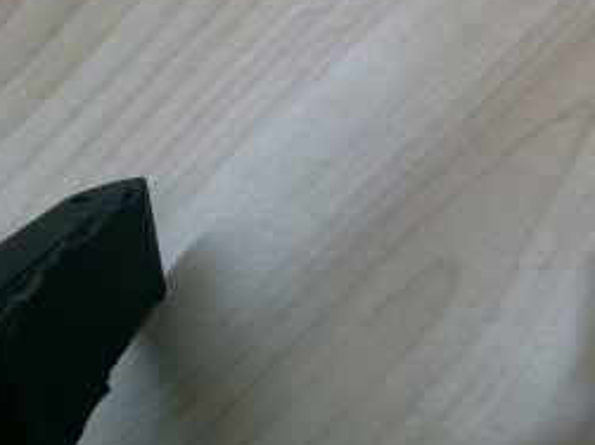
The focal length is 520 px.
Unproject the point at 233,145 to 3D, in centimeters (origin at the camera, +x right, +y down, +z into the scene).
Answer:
(-1.3, -1.6, 10.9)

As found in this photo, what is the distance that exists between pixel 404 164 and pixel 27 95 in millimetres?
83

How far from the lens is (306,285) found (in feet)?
0.318

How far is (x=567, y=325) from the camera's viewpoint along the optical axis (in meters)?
0.087

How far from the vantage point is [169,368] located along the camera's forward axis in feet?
0.312

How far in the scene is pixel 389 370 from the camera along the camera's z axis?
0.089 meters

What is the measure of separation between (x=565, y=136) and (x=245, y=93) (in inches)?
2.71

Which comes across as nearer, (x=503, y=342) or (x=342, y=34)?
(x=503, y=342)

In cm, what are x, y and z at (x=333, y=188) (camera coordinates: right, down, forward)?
(0.7, -0.7, 10.3)

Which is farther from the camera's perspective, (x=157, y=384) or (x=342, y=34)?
(x=342, y=34)

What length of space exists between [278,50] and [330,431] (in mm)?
80

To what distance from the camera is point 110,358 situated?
0.075 meters

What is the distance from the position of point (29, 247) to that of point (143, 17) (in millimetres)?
77

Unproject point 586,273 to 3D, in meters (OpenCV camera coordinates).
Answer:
(0.054, 0.010, 0.090)

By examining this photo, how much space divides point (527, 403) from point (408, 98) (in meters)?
0.065

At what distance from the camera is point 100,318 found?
7.3 centimetres

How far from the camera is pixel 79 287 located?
0.069 m

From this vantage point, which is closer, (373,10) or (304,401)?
(304,401)

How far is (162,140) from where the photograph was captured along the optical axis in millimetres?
112

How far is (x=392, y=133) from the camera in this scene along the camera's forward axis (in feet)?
0.347
